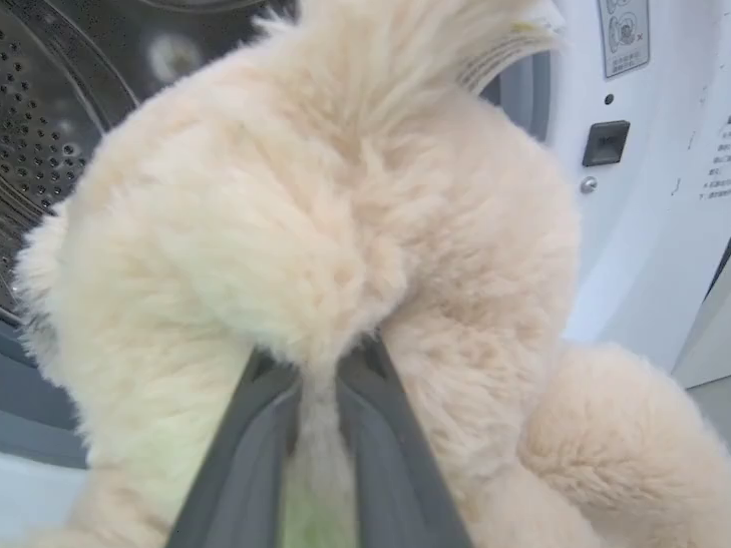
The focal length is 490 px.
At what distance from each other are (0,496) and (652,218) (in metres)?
0.391

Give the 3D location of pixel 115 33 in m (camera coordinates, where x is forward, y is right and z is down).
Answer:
(0.487, -0.259, -0.249)

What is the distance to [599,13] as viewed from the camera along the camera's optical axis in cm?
22.3

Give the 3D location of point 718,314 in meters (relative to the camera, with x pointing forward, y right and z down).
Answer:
(0.660, 0.456, 0.052)

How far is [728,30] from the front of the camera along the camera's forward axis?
8.94 inches

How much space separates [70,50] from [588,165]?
1.649ft

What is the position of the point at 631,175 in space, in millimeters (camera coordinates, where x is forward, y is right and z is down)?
(277, 144, -54)

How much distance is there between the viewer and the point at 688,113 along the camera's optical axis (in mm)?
251

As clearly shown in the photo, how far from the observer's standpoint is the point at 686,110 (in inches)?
9.89

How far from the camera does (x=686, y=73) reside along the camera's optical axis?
0.244 meters

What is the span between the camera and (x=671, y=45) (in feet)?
0.787

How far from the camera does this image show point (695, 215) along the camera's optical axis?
283mm

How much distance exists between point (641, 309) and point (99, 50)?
1.781ft

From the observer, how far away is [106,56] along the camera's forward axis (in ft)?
1.621

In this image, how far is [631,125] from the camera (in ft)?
0.855
